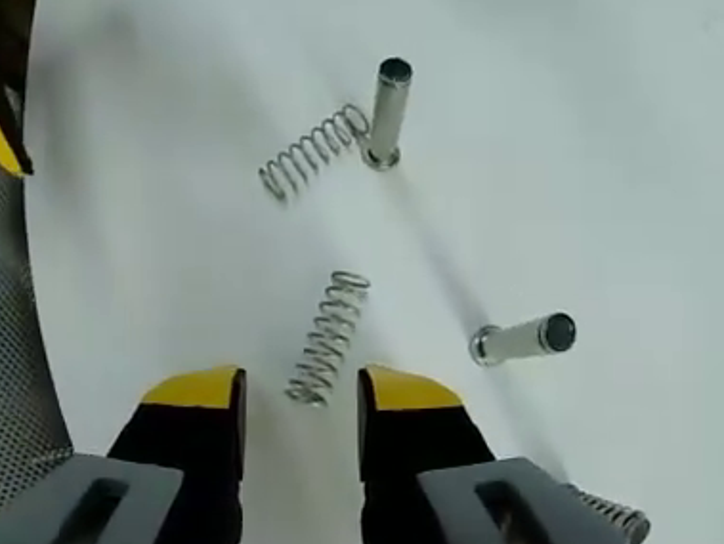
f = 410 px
From the viewpoint of this photo, the loose spring seen at (327, 336) is 15.7 centimetres away.
For the spot at pixel (572, 134) versus the spot at pixel (0, 157), closer to the camera is the spot at pixel (0, 157).
Along the camera's viewing axis, the spot at pixel (329, 220) is 16.9 centimetres out.
